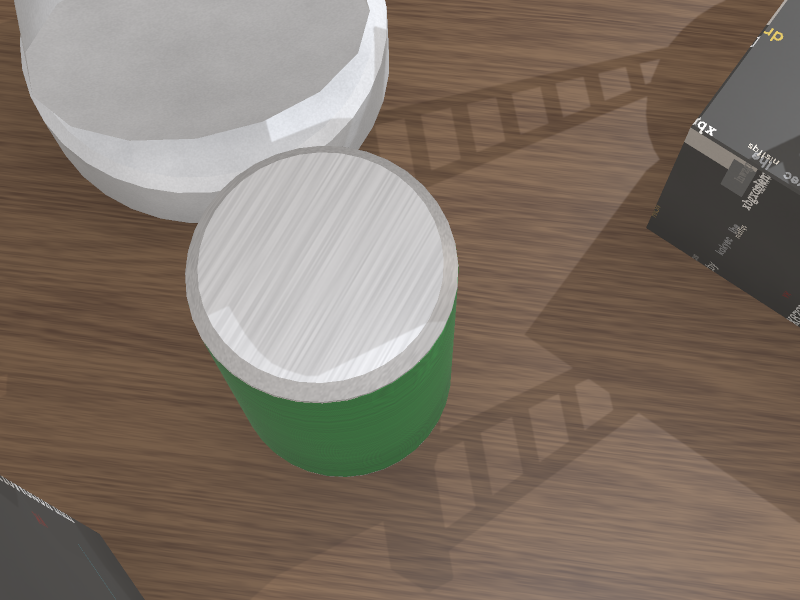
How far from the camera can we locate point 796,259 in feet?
1.298

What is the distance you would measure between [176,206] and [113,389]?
2.69 inches

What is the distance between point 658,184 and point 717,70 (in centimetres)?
5.4

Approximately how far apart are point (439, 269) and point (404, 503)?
0.119 metres

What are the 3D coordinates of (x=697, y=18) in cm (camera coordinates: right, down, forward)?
(11.6, -10.9, 47.6)

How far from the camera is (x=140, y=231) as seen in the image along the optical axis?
1.479 feet

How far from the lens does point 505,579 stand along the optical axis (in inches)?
16.02

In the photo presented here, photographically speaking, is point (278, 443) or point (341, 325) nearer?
point (341, 325)

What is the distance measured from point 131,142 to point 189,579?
0.494ft

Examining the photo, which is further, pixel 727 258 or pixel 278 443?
pixel 727 258

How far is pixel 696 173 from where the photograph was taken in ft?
1.285

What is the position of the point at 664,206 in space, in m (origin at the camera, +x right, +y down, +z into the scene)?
(0.092, -0.032, 0.424)

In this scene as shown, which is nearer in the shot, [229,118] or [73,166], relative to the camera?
[229,118]

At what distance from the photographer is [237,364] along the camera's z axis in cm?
32.0

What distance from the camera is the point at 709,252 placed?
16.94 inches

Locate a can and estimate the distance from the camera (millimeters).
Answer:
(329,306), 323 millimeters

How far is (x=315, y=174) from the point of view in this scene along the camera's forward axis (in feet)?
1.102

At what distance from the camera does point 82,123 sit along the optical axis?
0.378 m
